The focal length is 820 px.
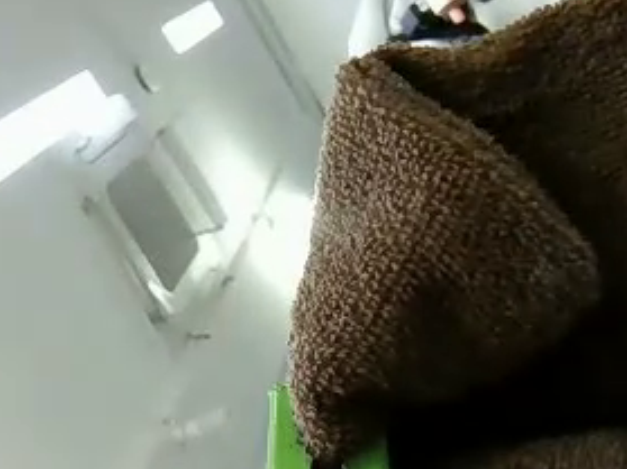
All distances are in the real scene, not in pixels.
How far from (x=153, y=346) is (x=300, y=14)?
3.756 m

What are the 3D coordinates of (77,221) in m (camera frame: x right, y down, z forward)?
(-0.829, -0.044, 2.808)

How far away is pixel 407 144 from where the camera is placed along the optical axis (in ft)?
0.382

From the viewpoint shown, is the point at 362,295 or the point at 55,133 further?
the point at 55,133

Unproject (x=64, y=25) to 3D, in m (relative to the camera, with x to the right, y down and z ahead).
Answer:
(-1.049, -0.895, 3.298)

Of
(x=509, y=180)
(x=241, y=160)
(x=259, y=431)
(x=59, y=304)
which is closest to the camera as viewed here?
(x=509, y=180)

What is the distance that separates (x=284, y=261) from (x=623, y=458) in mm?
4276

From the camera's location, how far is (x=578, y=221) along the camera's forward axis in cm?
13.1

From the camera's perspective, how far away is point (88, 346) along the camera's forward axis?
2569mm

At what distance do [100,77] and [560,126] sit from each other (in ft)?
11.387

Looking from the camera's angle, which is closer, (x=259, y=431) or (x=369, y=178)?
(x=369, y=178)

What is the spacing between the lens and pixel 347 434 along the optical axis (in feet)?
0.404

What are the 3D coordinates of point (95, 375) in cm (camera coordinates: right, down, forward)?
(-68.8, 46.1, 253.7)

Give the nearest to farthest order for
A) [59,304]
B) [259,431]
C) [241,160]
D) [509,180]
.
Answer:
[509,180]
[59,304]
[259,431]
[241,160]

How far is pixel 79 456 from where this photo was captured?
7.572 ft

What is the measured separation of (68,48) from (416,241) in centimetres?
338.0

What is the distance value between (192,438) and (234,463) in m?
0.278

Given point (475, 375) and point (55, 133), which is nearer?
point (475, 375)

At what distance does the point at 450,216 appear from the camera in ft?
0.373

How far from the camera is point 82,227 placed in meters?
2.811

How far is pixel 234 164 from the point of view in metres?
4.326

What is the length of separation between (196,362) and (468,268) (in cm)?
311.5

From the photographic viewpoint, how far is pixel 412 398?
0.125 m
